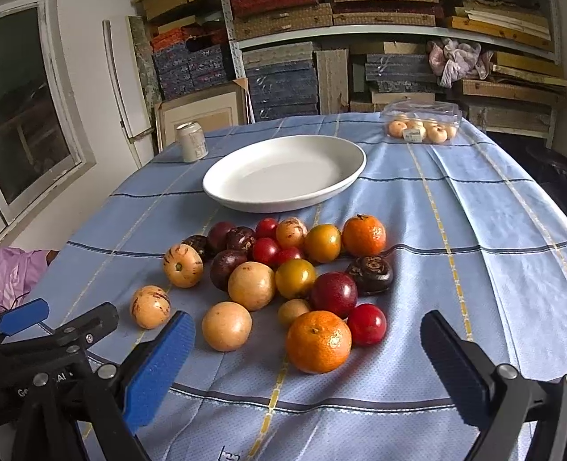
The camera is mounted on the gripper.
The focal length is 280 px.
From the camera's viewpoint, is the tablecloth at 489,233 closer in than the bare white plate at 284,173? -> Yes
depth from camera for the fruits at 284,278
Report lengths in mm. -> 235 millimeters
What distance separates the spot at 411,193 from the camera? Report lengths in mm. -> 352 millimeters
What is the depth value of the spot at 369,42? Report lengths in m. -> 1.179 meters
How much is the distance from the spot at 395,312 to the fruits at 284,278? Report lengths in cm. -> 10.0 centimeters
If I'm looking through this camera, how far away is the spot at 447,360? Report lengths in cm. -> 7.5 centimeters
